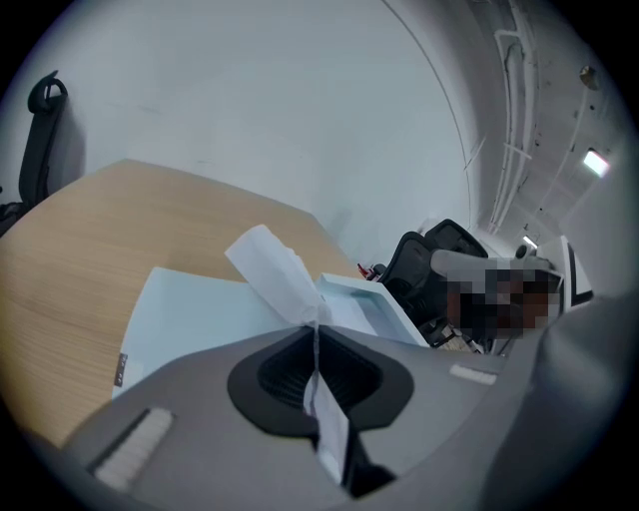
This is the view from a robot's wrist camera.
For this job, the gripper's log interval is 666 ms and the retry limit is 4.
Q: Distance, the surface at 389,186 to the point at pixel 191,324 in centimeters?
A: approx 125.6 cm
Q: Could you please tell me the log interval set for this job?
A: It is 666 ms.
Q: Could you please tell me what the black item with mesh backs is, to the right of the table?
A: It appears to be black mesh-backed office chairs.
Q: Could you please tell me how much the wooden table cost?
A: Sorry, the photo can't show that.
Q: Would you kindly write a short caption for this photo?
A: A gripper holds a piece of white paper above a table in a white-walled room.
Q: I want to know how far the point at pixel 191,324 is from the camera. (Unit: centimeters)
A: Looks like 15.6 cm.
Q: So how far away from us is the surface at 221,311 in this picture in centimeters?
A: Close to 19.7 cm.
